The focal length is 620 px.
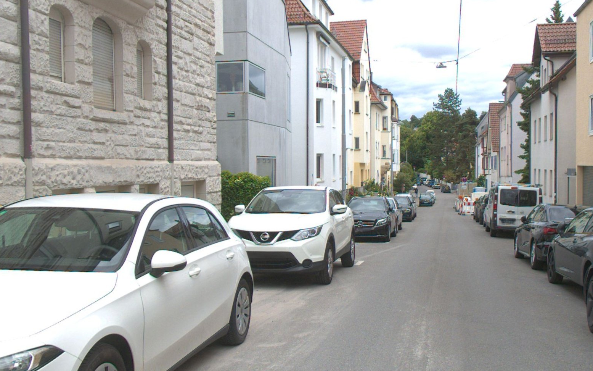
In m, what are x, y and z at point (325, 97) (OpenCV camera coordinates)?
(1.73, -5.03, 37.19)

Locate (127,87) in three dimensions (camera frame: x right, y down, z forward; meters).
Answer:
(-3.10, -1.72, 11.41)

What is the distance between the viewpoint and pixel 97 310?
11.3 feet

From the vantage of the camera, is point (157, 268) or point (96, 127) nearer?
point (157, 268)

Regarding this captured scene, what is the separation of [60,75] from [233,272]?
19.2ft

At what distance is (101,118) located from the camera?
34.4ft

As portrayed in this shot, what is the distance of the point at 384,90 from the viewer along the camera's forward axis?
243 feet

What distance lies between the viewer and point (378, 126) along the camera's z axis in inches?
2835

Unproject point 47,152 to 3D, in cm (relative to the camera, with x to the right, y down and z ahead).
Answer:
(-365, -47, 920)

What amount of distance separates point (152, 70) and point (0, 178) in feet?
16.5

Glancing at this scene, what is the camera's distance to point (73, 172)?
9.67m

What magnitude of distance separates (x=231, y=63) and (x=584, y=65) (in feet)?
48.6

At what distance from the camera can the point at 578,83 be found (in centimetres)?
2661

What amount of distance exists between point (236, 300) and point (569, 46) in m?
31.9

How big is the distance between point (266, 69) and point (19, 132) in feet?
54.7

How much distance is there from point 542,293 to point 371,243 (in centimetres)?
969

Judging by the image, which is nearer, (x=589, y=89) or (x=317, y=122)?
(x=589, y=89)

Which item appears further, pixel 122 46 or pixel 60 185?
pixel 122 46

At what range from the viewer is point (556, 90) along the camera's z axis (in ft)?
102

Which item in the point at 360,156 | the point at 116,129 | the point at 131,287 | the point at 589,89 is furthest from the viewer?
the point at 360,156

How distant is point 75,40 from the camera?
9.93 m

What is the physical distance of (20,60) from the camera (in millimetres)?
8564

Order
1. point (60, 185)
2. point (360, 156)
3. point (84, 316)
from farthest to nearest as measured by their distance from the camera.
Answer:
point (360, 156)
point (60, 185)
point (84, 316)
